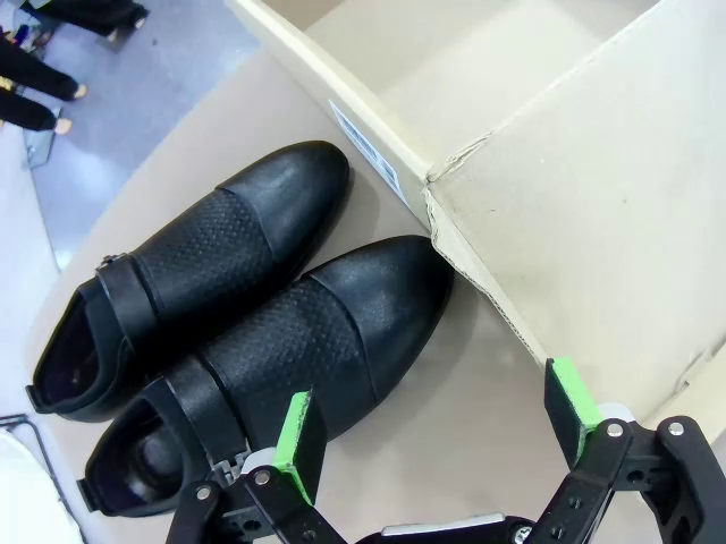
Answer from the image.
Guess how far point (50,141) is from the lens. Tell me briefly.
=> It's roughly 171.7cm from the lens.
What's the camera's distance to point (393,392)? Tell me briefly.
=> The depth is 25.6cm.
Find the real distance, not the image one, between point (50,141) and point (224,329). Tell me briefly.
=> It comes to 237.3cm.
does the camera sit more than 40cm from point (369,193)
=> no
Distance from point (454,496) to point (483,306)? Tell me briefly.
=> It's about 12.7cm.
does point (224,329) sit further than 10cm away from the lens
=> yes
need distance point (255,273) to point (393,392)
Tell me briefly.
=> About 11.3cm.
